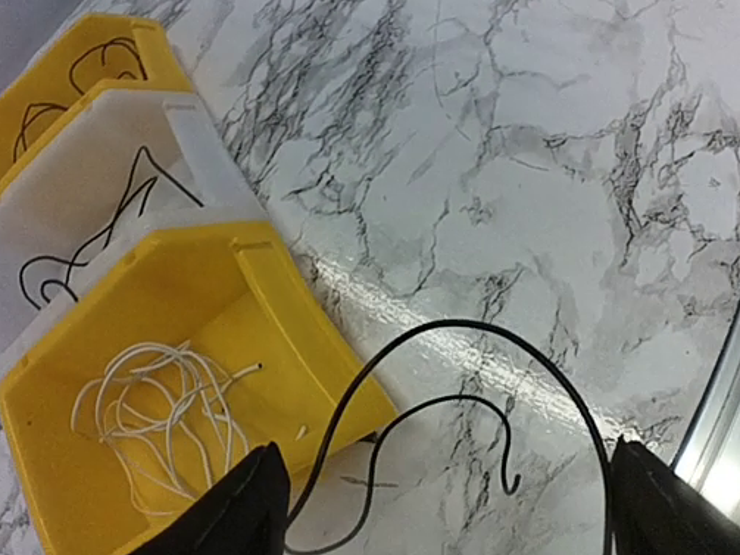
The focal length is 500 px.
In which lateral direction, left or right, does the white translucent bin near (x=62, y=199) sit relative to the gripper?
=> left
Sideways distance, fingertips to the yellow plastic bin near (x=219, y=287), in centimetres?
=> 11.8 to the left
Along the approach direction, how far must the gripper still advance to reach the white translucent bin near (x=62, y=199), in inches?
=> 7.0
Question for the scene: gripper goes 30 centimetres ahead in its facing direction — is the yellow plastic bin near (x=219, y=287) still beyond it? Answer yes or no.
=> no
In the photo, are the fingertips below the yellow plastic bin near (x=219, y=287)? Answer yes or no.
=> yes
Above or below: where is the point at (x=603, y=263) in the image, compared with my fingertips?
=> above
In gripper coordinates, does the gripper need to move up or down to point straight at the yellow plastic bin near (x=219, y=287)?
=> down
